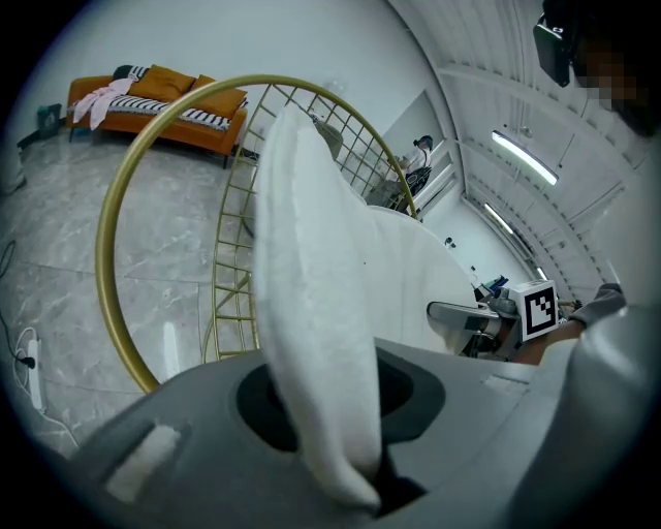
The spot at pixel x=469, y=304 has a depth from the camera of 8.1 inches.
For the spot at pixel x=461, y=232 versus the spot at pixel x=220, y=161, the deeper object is the spot at pixel x=461, y=232.
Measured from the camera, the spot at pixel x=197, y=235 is 25.3 inches away.
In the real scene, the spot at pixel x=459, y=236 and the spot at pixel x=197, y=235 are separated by 263.1 inches, point to point.
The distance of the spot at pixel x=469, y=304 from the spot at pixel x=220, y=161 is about 75.7 inches.
